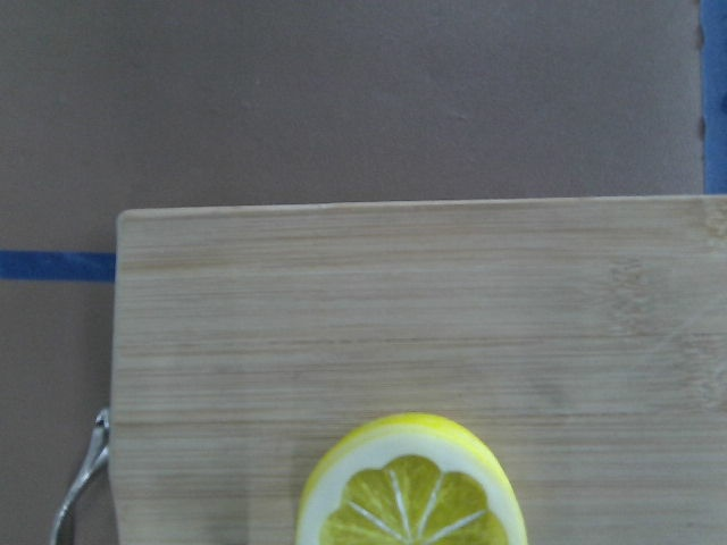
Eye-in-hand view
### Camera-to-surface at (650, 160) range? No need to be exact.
From where the picture was taken, the surface at (650, 160) is about 181 mm away.

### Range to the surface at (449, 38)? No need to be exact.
Along the camera's viewing axis, the surface at (449, 38) is 188 mm out.

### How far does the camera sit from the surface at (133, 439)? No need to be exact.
From the viewpoint of this photo, the surface at (133, 439) is 157 mm away.

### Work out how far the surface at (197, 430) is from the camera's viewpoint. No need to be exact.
From the viewpoint of this photo, the surface at (197, 430) is 157 mm away.

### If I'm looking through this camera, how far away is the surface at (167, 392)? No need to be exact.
Along the camera's viewing axis, the surface at (167, 392) is 158 mm out.

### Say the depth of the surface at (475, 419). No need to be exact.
In this image, the depth of the surface at (475, 419) is roughly 156 mm.

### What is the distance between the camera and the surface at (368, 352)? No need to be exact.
The distance from the camera to the surface at (368, 352) is 158 mm.

